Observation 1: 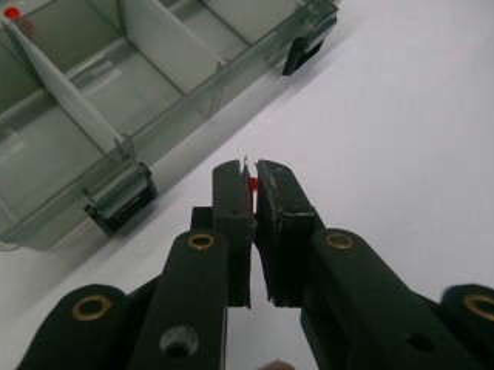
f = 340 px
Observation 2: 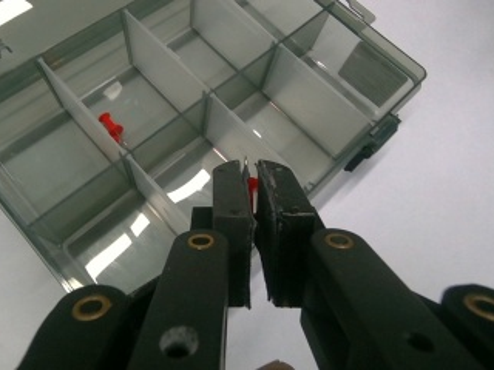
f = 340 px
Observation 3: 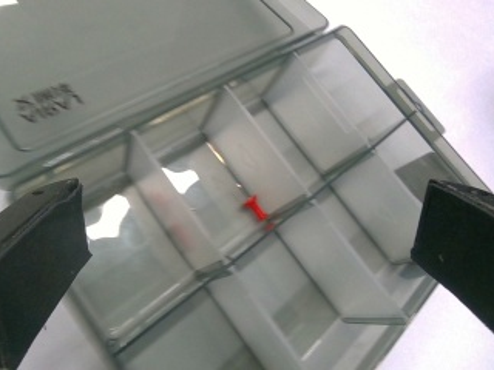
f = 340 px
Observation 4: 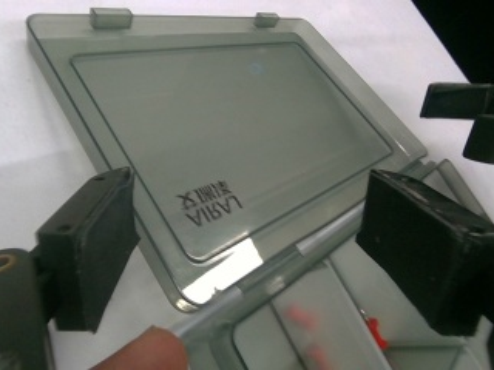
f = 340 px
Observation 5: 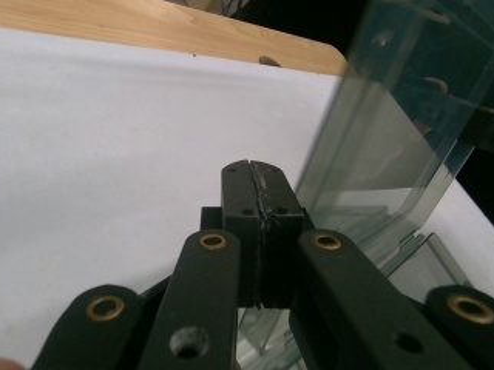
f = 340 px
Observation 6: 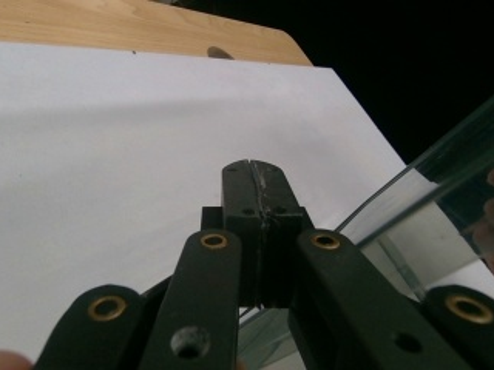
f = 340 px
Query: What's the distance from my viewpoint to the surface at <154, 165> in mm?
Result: Looking through the camera, the surface at <154, 165> is about 202 millimeters away.
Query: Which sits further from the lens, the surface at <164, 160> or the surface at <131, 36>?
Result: Checking the surface at <131, 36> against the surface at <164, 160>, the farther from the camera turns out to be the surface at <131, 36>.
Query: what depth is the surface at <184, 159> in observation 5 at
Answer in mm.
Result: The camera is separated from the surface at <184, 159> in observation 5 by 198 millimeters.
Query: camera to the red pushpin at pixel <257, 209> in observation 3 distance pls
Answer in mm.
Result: The picture puts the red pushpin at pixel <257, 209> in observation 3 at a depth of 175 millimeters.
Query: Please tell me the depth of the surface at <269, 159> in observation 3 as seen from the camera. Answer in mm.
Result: Along the camera's viewing axis, the surface at <269, 159> in observation 3 is 153 millimeters out.
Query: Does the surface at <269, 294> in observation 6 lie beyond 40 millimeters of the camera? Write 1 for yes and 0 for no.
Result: 1
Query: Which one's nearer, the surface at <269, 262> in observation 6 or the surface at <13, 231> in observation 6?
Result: Measured from the camera, the closer of the surface at <269, 262> in observation 6 and the surface at <13, 231> in observation 6 is the surface at <269, 262> in observation 6.
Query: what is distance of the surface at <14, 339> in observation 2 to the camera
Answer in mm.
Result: The camera sees the surface at <14, 339> in observation 2 at a depth of 138 millimeters.
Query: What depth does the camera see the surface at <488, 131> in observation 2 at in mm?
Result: The camera is separated from the surface at <488, 131> in observation 2 by 235 millimeters.
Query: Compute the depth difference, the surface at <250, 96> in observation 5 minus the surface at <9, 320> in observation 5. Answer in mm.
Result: Relative to the camera, the surface at <250, 96> in observation 5 is deeper than the surface at <9, 320> in observation 5 by 179 millimeters.
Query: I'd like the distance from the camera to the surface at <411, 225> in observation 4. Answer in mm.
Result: The picture puts the surface at <411, 225> in observation 4 at a depth of 78 millimeters.
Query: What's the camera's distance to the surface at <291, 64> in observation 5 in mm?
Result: The estimated depth of the surface at <291, 64> in observation 5 from the camera is 435 millimeters.
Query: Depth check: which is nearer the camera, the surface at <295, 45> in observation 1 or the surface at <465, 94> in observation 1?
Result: Of the two, the surface at <295, 45> in observation 1 and the surface at <465, 94> in observation 1, the one nearest the camera is the surface at <295, 45> in observation 1.
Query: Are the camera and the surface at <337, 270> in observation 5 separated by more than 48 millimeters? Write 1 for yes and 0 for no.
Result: 1
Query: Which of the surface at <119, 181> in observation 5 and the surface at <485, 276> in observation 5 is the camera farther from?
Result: In terms of distance to the camera, between the surface at <119, 181> in observation 5 and the surface at <485, 276> in observation 5 the larger belongs to the surface at <485, 276> in observation 5.
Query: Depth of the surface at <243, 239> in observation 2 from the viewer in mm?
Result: The distance between the lens and the surface at <243, 239> in observation 2 is 78 millimeters.
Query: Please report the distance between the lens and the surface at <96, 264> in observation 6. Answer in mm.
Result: The surface at <96, 264> in observation 6 has a depth from the camera of 148 millimeters.
